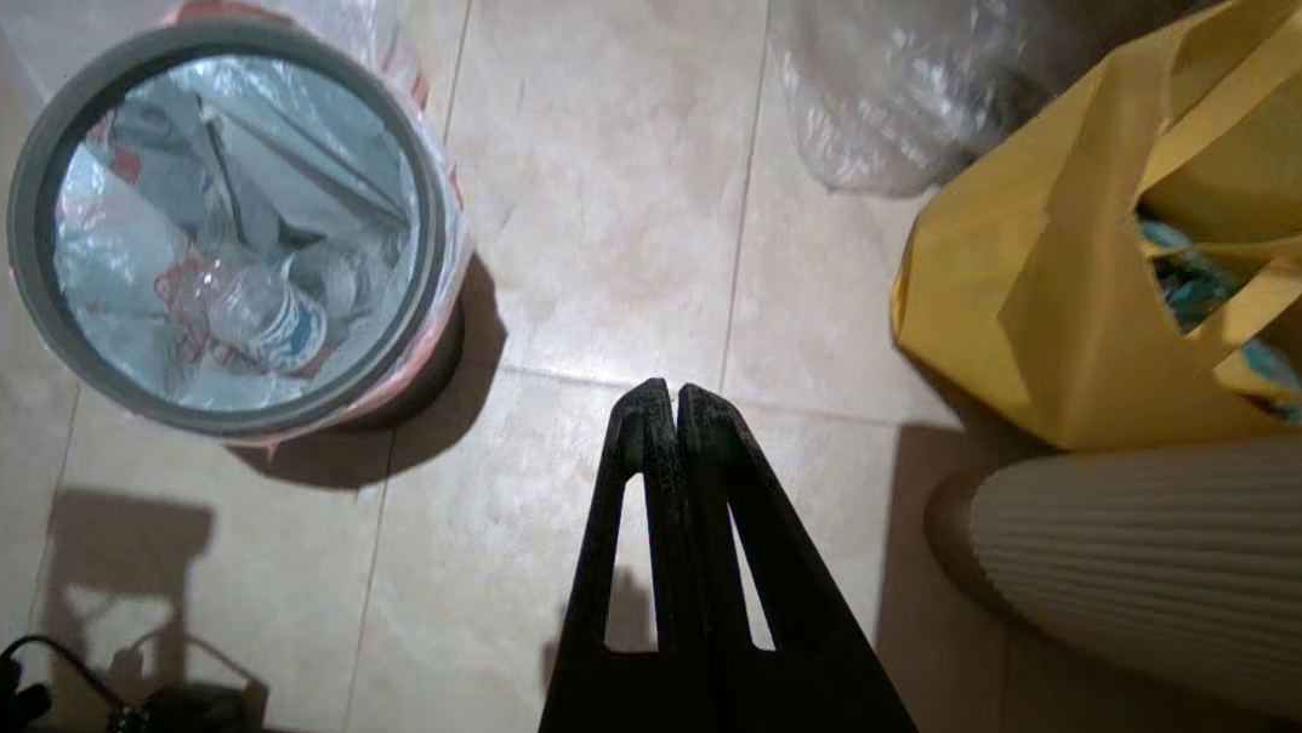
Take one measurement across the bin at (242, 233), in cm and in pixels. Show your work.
Physical size ~ 27.9 cm
Opposite edges: (32, 128), (442, 333)
Size in pixels = sqrt((442 - 32)**2 + (333 - 128)**2) = 458 px
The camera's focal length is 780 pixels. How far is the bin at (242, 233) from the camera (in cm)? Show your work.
Depth = focal length * physical size / size in pixels = 780 * 27.9 / 458 = 47.5 cm
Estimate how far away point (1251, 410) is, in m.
0.428
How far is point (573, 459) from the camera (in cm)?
75.4
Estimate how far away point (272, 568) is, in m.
0.738
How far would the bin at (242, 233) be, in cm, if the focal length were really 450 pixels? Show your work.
Depth = focal length * physical size / size in pixels = 450 * 27.9 / 458 = 27.4 cm
